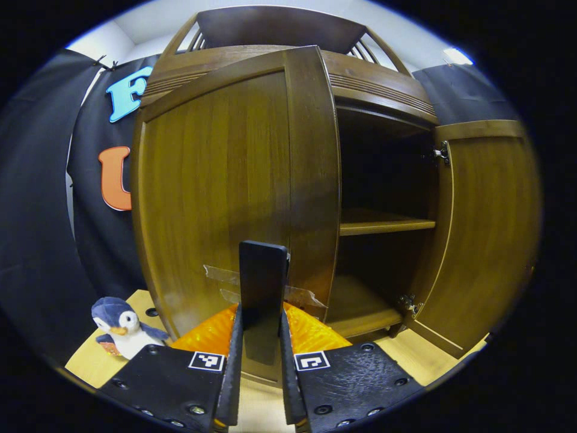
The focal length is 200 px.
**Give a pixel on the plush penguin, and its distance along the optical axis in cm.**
(x=122, y=328), 19cm

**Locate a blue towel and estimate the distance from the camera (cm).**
No blue towel visible

